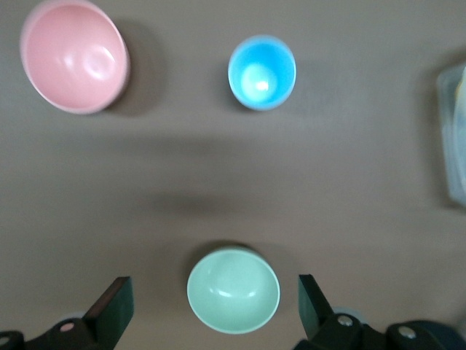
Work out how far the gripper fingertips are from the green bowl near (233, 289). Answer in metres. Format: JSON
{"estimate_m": 0.312}
